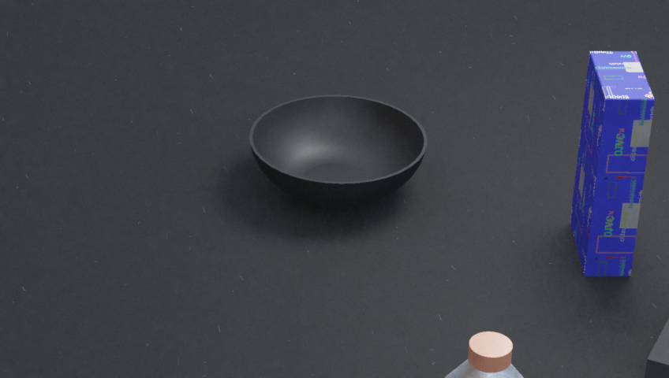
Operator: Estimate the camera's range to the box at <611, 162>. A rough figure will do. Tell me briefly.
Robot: About 5 ft from the camera.
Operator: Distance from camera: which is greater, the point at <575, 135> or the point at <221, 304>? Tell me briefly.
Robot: It's the point at <575, 135>.
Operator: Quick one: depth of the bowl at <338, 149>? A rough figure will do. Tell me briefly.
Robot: Around 6 ft.
